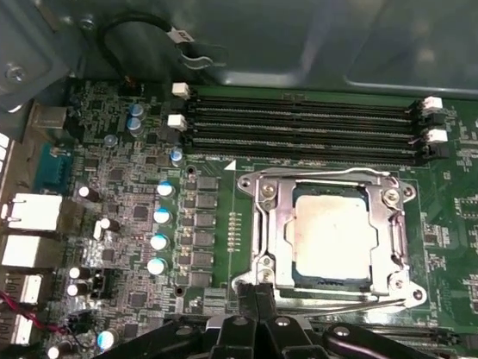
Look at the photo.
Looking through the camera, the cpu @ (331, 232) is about 7.3 in away.
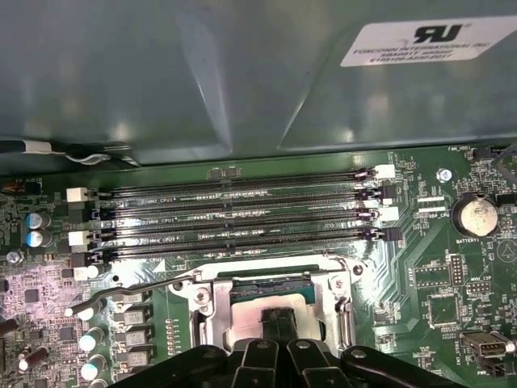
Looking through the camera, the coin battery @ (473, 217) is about 6.7 in away.
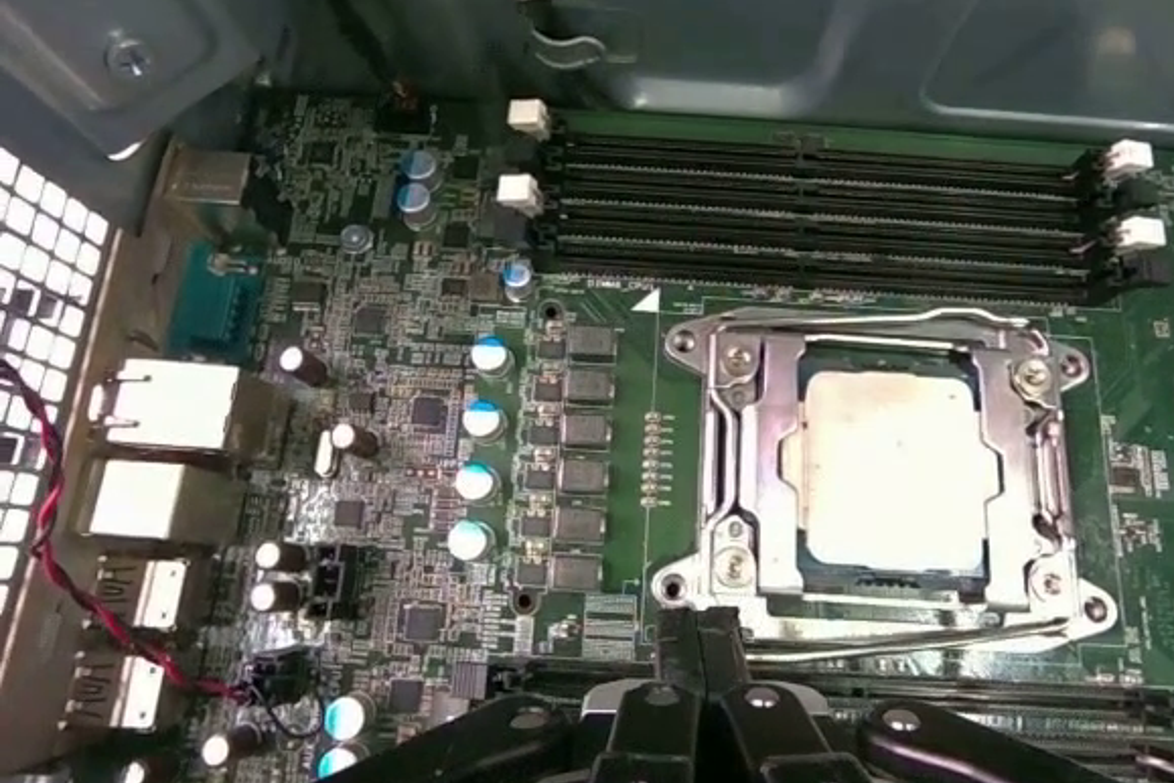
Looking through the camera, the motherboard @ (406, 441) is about 7.3 in away.
